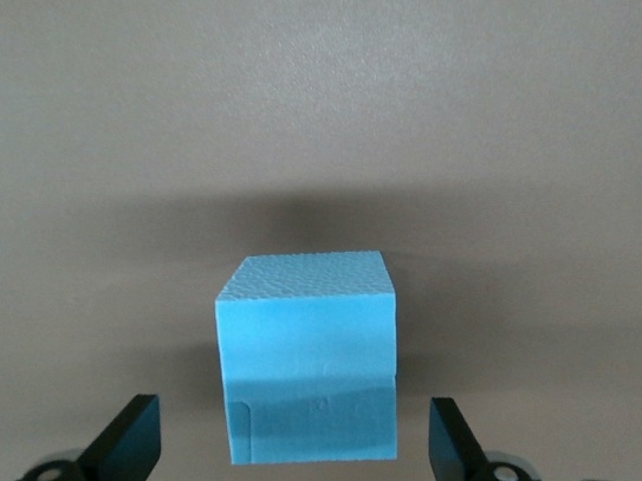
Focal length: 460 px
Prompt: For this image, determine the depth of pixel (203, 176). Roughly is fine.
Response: 0.20 m.

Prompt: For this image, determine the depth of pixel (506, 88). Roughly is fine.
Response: 0.19 m.

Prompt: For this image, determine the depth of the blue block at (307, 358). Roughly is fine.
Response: 0.15 m.

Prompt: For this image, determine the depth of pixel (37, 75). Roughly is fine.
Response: 0.19 m.

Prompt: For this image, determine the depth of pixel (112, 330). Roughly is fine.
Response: 0.22 m.

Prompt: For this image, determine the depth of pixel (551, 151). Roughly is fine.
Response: 0.19 m.

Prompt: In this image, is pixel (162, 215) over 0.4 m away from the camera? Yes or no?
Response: No.

